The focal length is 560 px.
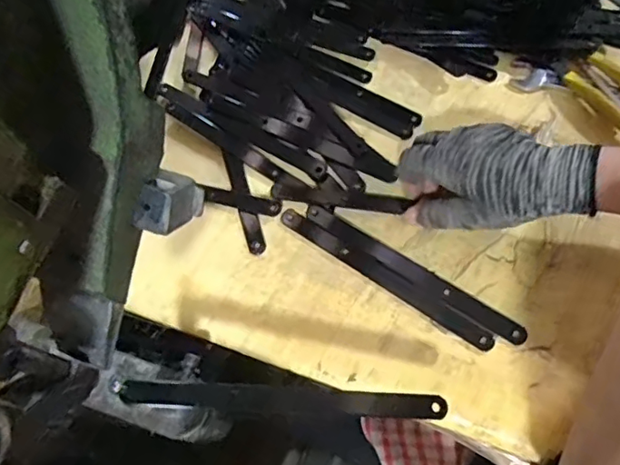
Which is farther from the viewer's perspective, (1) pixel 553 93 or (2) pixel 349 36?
(2) pixel 349 36

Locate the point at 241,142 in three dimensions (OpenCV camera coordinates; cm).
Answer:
(-6.6, -8.6, 53.4)

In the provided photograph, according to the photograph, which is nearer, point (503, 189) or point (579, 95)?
point (503, 189)

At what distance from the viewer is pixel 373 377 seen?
42.6cm

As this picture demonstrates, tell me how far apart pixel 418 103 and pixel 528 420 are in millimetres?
301

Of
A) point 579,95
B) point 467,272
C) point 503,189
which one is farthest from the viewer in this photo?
point 579,95

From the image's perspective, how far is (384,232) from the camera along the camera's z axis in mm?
483

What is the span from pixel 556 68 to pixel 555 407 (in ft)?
1.04

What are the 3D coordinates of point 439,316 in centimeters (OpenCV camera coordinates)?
(10.3, 6.6, 44.3)

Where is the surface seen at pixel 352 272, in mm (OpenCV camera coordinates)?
(36, 34, 467)

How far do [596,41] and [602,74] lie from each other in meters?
0.04

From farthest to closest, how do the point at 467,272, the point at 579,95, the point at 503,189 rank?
the point at 579,95 > the point at 467,272 > the point at 503,189

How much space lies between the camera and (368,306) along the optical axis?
453 millimetres

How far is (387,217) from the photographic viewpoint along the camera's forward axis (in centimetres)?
48.9

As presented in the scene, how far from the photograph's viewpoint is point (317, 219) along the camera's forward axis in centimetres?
49.0

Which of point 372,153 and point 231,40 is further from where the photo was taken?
point 231,40

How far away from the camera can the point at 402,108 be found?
21.39 inches

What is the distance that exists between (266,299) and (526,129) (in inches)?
11.27

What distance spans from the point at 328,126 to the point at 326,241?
0.379 ft

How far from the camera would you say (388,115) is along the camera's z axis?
0.54m

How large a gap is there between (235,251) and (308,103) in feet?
0.54

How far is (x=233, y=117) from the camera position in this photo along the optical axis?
0.55 m

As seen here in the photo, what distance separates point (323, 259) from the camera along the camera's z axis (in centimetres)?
47.6
